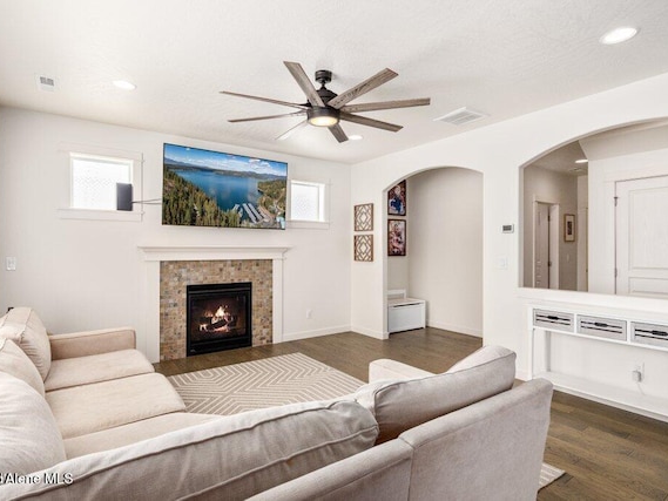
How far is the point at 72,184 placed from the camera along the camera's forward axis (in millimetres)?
4036

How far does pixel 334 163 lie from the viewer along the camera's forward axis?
608 centimetres

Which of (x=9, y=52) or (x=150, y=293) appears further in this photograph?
(x=150, y=293)

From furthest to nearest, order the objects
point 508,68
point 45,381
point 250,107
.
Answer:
point 250,107, point 508,68, point 45,381

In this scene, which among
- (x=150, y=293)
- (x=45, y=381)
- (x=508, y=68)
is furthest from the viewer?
(x=150, y=293)

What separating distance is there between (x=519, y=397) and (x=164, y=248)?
4.08 m

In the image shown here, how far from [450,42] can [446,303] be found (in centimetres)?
460

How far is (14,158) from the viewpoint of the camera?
372cm

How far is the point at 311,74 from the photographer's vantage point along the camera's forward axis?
2.97 m

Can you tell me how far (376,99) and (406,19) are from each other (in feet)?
3.81

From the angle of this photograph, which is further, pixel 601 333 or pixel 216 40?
pixel 601 333

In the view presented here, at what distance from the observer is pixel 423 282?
22.3ft

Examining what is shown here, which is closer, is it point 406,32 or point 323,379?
point 406,32

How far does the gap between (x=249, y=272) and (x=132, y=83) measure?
2742 mm

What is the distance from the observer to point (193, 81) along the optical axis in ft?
10.3

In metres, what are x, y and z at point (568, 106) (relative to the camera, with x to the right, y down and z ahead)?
(2.20, -1.35, 3.62)

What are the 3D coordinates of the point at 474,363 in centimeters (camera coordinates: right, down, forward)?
(60, 48, 163)

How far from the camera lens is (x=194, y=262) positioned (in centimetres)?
478

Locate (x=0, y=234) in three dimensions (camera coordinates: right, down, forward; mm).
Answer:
(-3269, -162, 3660)

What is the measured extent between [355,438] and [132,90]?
346 centimetres

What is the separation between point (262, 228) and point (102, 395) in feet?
10.7

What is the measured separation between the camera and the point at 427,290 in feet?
22.0

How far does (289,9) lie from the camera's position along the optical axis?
2.20 meters
